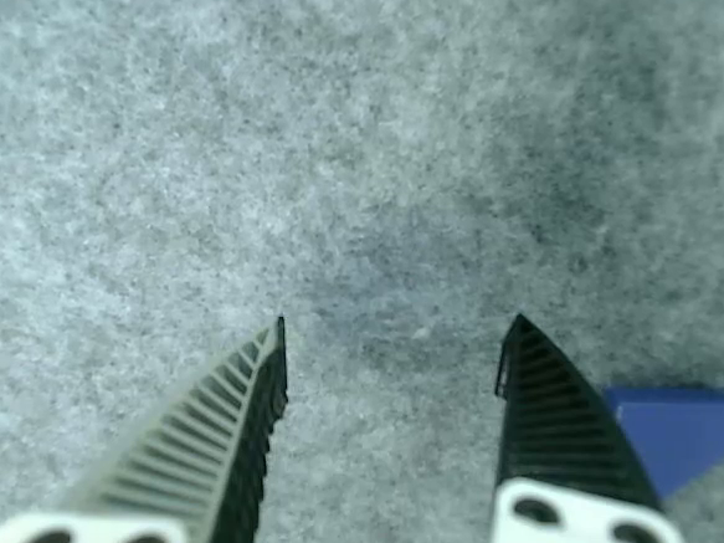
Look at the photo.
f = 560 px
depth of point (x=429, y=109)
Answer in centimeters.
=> 12.3 cm.
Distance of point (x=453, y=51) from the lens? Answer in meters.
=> Roughly 0.119 m.
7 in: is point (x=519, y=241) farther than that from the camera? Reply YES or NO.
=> NO
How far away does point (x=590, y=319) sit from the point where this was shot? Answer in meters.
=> The depth is 0.144 m.
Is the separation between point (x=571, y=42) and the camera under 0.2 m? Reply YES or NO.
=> YES
